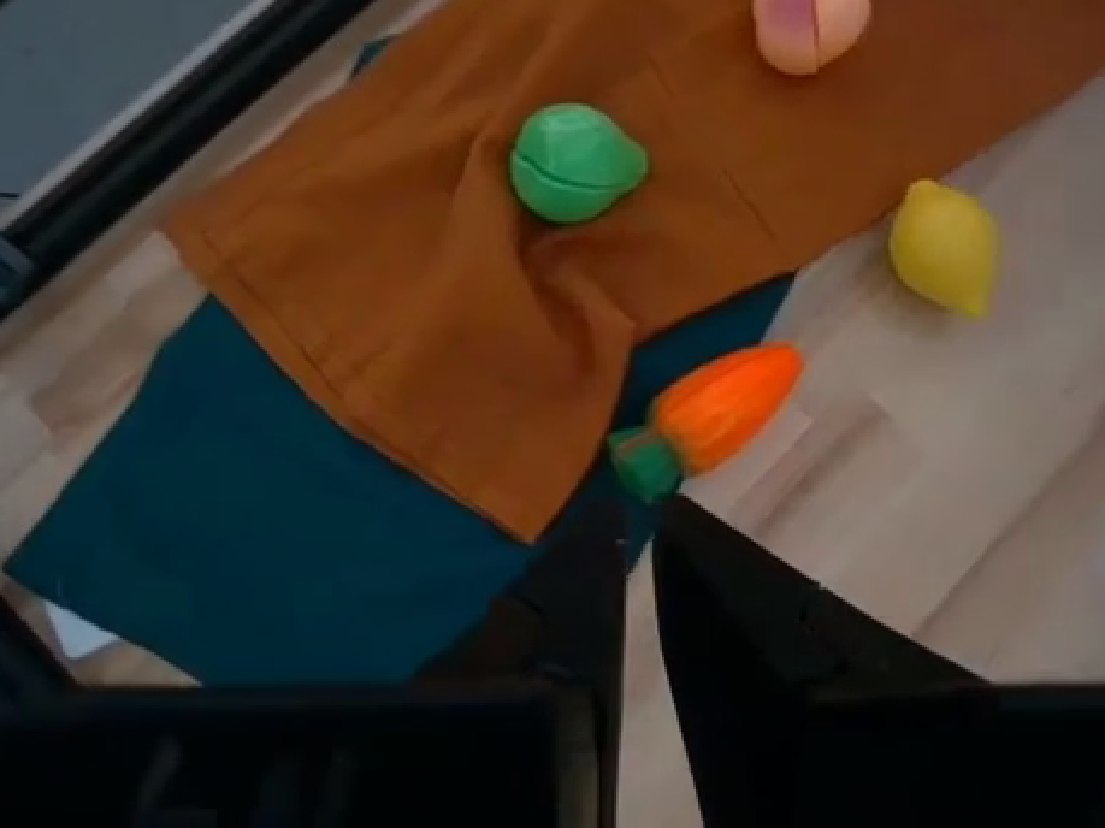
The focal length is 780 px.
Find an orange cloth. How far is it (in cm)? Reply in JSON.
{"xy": [448, 314], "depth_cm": 33.1}
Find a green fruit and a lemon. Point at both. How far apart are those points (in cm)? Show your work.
Green fruit: pixel (576, 162), depth ≈ 32.3 cm
Lemon: pixel (944, 241), depth ≈ 33.0 cm
Difference across the image ≈ 16.0 cm
Depth difference = 33.0 - 32.3 = 0.7 cm
Distance = √(difference across the image² + depth difference²) = √(16.0² + 0.7²) = 16.0 cm
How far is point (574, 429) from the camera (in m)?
0.338
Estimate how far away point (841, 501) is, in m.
0.347
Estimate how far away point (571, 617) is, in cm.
7.0
